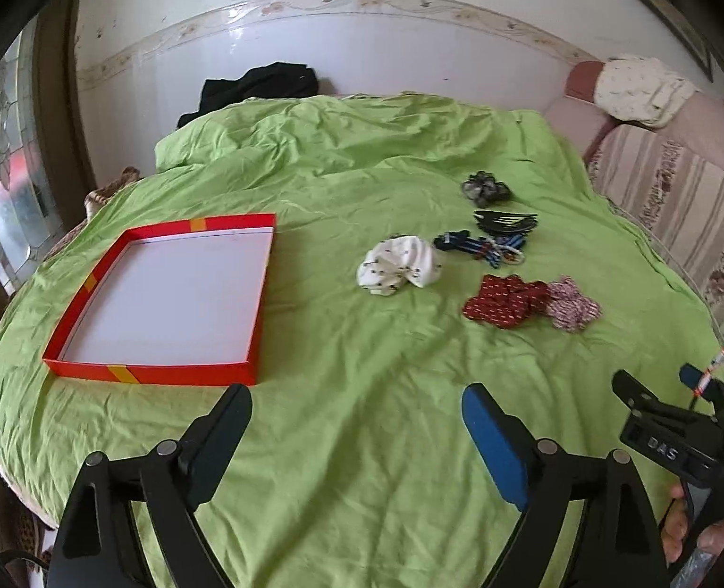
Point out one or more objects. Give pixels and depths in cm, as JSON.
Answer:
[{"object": "red tray", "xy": [162, 298], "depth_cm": 27.5}, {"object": "green bedsheet", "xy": [340, 349], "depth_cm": 24.7}]

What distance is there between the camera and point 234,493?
140 millimetres

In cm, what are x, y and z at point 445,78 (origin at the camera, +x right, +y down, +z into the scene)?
(27.1, -69.9, 72.0)

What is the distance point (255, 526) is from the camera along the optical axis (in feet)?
0.411

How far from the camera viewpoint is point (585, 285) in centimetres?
33.2

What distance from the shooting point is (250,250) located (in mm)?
362

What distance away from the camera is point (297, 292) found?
30.3cm

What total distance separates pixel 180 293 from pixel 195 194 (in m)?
0.301

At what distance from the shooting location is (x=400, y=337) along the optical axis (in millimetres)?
260

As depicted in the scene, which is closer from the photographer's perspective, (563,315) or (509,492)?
(509,492)

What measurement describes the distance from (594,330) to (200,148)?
841 millimetres

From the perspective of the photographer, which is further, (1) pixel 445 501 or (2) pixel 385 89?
(2) pixel 385 89

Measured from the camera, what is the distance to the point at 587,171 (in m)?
0.580

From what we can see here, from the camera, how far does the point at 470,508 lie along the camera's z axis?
0.142m

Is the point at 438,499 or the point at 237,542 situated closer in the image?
the point at 237,542

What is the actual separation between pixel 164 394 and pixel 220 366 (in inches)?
2.64

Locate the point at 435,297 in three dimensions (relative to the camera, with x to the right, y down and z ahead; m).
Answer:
(0.079, 0.003, 0.303)

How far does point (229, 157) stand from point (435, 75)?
68.7 centimetres
